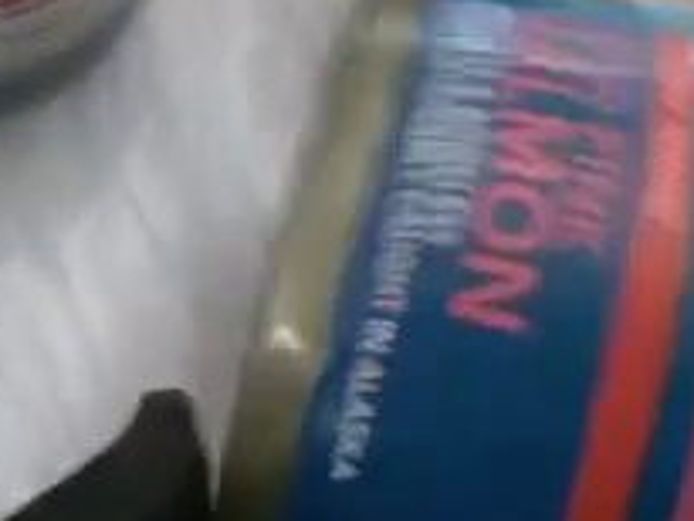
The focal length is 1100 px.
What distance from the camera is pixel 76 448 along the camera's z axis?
14.9 centimetres

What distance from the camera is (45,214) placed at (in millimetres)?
162

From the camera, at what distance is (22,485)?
14.6cm

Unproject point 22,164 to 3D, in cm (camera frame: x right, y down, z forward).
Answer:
(-4.9, -1.4, 16.4)

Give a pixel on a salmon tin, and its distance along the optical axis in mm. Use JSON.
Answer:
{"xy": [550, 373], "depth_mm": 82}

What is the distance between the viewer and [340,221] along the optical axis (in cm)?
8.7

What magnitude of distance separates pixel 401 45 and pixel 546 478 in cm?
3.8

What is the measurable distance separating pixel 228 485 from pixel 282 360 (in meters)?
0.011

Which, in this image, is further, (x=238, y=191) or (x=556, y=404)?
(x=238, y=191)

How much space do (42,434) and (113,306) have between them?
0.021m

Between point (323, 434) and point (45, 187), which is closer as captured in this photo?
point (323, 434)

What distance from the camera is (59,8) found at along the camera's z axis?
0.143 m

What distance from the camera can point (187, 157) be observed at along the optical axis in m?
0.172

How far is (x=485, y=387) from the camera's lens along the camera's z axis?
82 mm

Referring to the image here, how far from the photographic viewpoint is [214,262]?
16.6 centimetres

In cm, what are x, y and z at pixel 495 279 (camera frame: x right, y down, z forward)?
(1.1, 0.1, 8.3)

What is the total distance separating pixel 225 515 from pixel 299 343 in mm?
16
